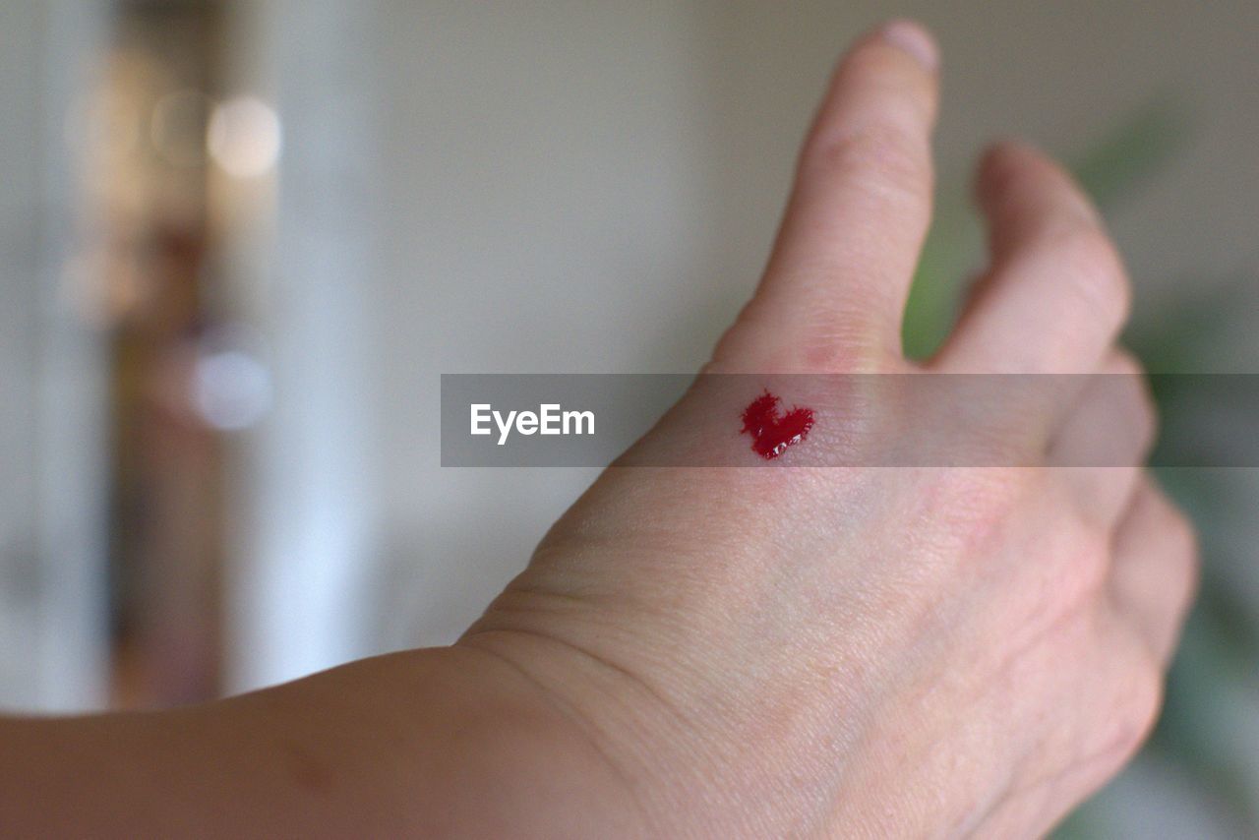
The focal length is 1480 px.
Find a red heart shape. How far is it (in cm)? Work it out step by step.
Location: (774, 426)
Edge pixels: (743, 423), (812, 427)
Apparent span = sqrt((812 - 743)^2 + (427 - 423)^2) = 69 px
Real span: about 1.1 cm
Depth = focal length * real span / apparent span = 1480 * 1.1 / 69 = 23.6 cm
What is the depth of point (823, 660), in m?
0.22
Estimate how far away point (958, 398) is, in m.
0.25
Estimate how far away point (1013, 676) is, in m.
0.25
